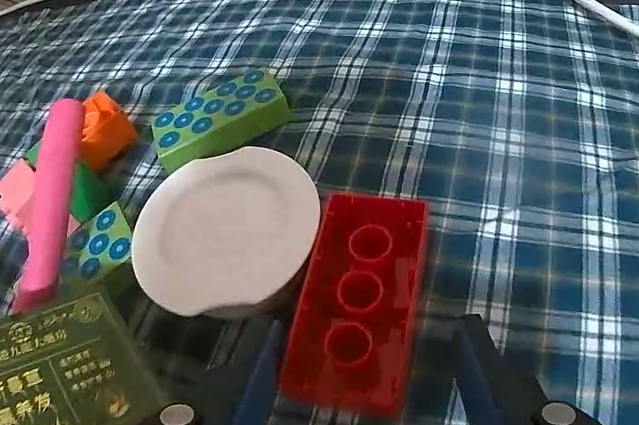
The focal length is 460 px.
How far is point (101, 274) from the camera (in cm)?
14.3
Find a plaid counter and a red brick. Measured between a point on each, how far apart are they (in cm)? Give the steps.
Plaid counter: at (631, 248), depth: about 14.7 cm
Red brick: at (358, 298), depth: about 12.7 cm
Gap in the image plane: about 9.8 cm
Depth gap = 14.7 - 12.7 = 2.0 cm
Distance = sqrt(gap in the image plane^2 + depth gap^2) = sqrt(9.8^2 + 2.0^2) = 10.0 cm
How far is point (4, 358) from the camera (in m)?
0.09
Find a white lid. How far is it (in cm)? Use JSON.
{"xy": [227, 237], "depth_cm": 14.2}
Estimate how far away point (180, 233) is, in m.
0.14
